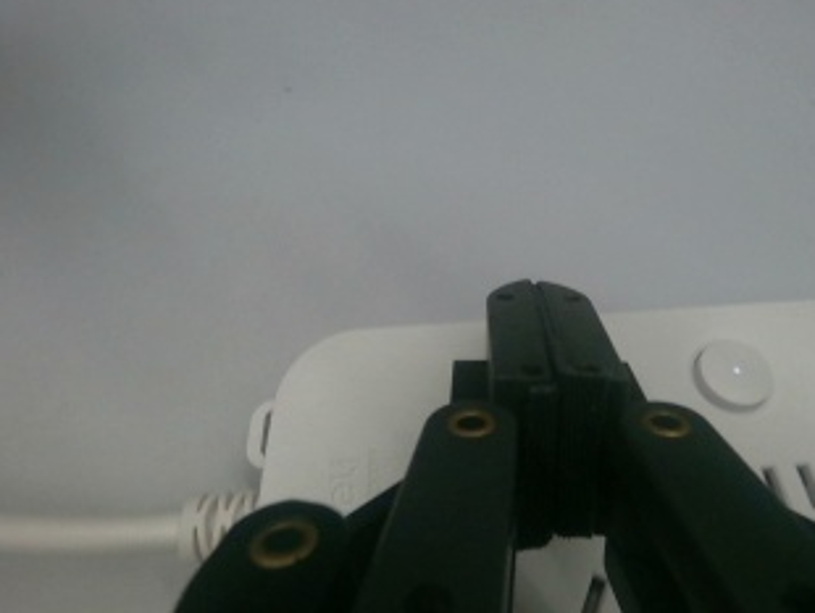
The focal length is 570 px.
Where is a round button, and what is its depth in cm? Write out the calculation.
Location: (732, 374)
Opposite edges: (695, 374), (768, 374)
Size in the image = 768 - 695 = 73 px
Actual size ≈ 1.5 cm
Depth = focal length × actual size / size in the image = 570 × 1.5 / 73 = 11.7 cm
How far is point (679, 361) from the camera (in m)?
0.118
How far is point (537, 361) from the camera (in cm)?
7.9
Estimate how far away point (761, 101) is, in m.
0.221
